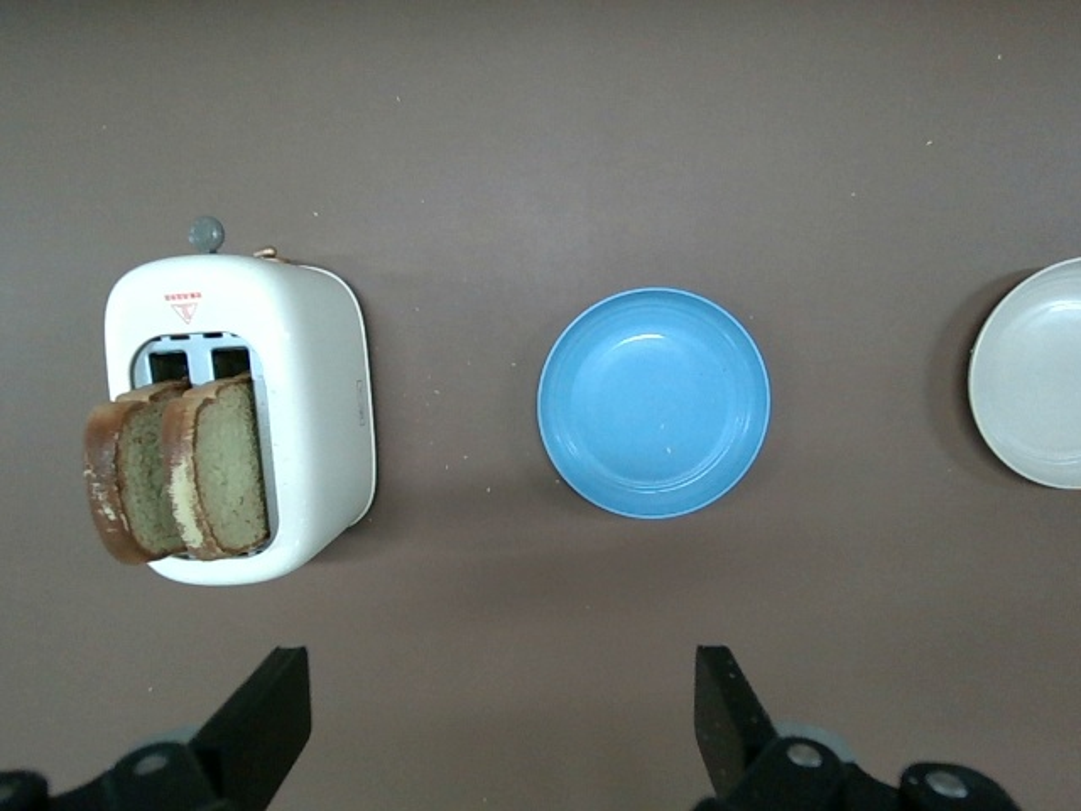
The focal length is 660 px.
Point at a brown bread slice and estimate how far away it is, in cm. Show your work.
Position in the image: (122, 440)
Endpoints: (134, 563), (136, 389)
Size in the image = √((136 − 134)² + (563 − 389)²) = 174 px
True size ≈ 10.2 cm
Distance = focal length × true size ÷ size in the image = 660 × 10.2 ÷ 174 = 38.7 cm
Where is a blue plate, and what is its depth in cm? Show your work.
Position in the image: (654, 384)
Endpoints: (537, 403), (769, 403)
Size in the image = 769 − 537 = 232 px
True size ≈ 19.8 cm
Distance = focal length × true size ÷ size in the image = 660 × 19.8 ÷ 232 = 56.3 cm
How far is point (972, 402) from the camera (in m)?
0.557
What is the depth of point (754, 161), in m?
0.556
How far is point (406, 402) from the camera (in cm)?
58.6
